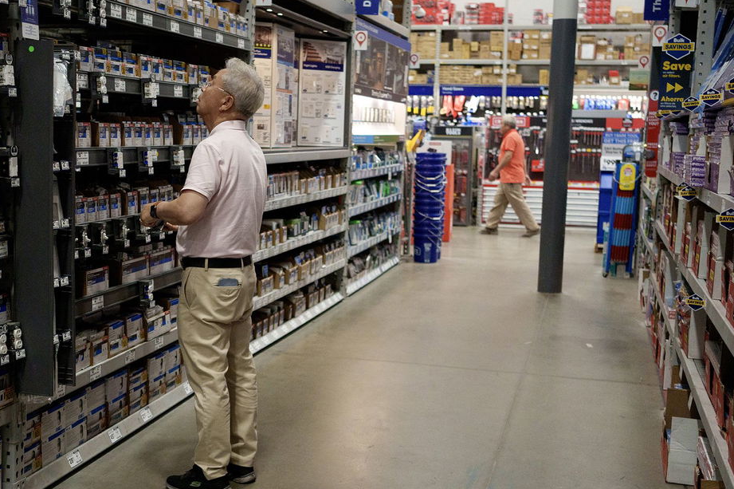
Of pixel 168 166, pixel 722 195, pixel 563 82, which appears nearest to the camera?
pixel 722 195

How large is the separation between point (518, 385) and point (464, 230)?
28.1ft

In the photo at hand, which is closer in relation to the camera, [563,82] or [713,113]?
[713,113]

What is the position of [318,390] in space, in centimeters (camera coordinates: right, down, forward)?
(-29, 88, 522)

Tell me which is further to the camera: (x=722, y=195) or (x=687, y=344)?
(x=687, y=344)

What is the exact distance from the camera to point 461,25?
17.2 metres

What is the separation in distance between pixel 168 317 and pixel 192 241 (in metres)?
1.24

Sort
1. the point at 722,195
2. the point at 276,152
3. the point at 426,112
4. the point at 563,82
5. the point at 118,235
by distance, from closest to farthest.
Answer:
the point at 722,195 → the point at 118,235 → the point at 276,152 → the point at 563,82 → the point at 426,112

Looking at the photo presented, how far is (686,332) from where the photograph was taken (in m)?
4.16

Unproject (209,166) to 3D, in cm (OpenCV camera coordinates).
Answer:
(-62, -31, 340)

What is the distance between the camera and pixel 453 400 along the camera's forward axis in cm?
512

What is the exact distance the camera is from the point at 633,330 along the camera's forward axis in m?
7.18

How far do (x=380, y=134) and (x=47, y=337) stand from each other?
6.35 meters

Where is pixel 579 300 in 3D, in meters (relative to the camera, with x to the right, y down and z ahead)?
(2.03, 0.53, 8.41)

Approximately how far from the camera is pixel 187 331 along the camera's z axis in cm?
360

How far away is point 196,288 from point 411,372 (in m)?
2.49

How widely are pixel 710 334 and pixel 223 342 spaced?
82.7 inches

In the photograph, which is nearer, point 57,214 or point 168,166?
point 57,214

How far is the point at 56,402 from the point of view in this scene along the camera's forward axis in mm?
3748

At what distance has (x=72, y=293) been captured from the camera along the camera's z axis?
3494mm

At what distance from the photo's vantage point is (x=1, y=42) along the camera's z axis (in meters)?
3.10

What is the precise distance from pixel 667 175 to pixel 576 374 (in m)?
1.41

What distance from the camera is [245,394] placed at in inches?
150
